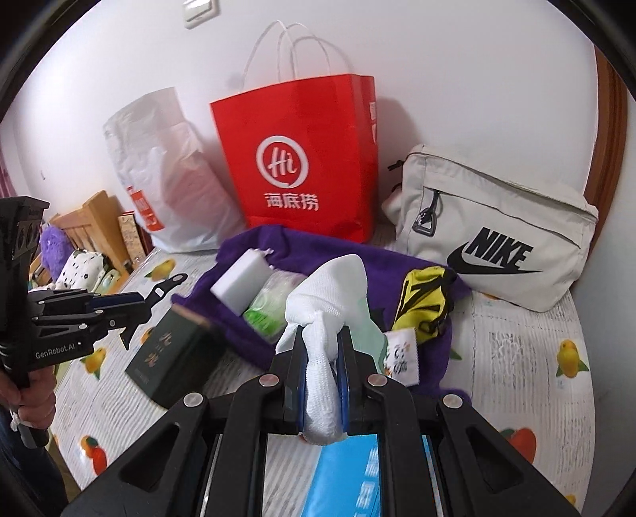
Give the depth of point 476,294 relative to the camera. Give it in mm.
306
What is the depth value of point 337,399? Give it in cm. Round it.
8
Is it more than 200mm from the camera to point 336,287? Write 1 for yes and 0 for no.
0
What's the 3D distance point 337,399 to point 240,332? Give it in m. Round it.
0.25
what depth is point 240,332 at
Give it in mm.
302
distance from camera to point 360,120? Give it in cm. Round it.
28
